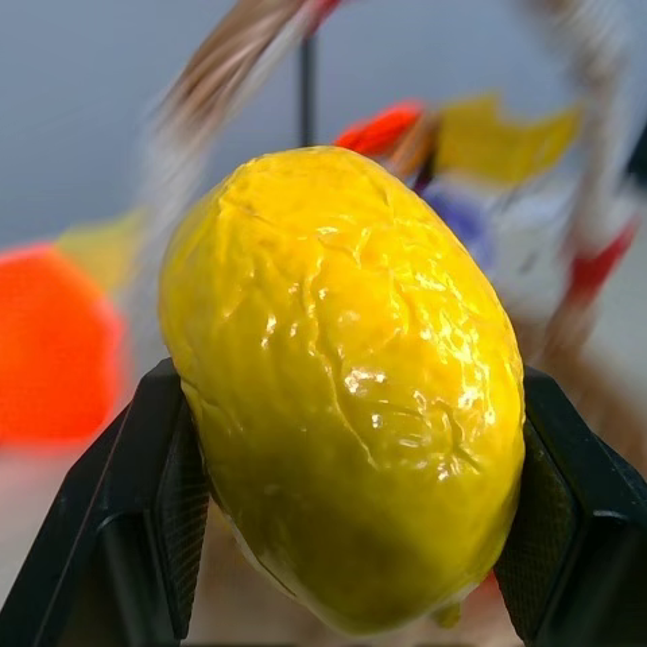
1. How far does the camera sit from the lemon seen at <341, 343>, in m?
about 0.060 metres
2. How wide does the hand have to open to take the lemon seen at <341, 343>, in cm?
about 4.4 centimetres
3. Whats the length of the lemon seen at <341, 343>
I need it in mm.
about 65 millimetres
